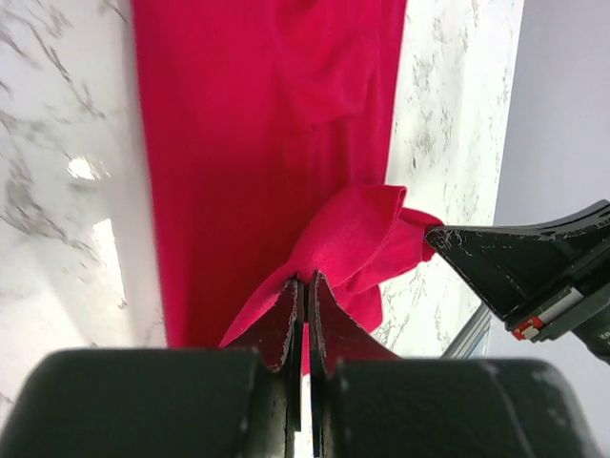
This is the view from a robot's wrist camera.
Query: What depth does the camera see the surface at (589, 328) at in centimetres?
Result: 23.5 cm
Query: What depth does the camera see the surface at (476, 260) at in centimetres?
Result: 26.9 cm
Query: What depth does the camera see the surface at (256, 153) at in centimetres?
Result: 21.6 cm
